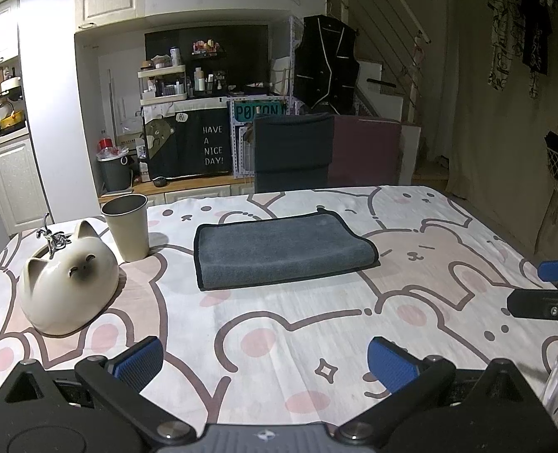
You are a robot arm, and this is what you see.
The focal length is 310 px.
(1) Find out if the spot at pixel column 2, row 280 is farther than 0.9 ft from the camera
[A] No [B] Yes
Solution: B
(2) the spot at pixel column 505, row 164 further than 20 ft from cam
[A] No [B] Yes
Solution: A
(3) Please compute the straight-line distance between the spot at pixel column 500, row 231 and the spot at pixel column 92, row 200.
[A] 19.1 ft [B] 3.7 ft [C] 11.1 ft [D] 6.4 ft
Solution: C
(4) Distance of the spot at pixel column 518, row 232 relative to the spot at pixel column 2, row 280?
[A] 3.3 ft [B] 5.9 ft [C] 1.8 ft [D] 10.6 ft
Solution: D
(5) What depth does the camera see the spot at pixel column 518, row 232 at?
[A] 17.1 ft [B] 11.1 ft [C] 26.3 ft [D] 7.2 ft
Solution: D
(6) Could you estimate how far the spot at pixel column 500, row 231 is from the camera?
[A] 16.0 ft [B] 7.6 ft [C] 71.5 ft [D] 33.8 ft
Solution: B
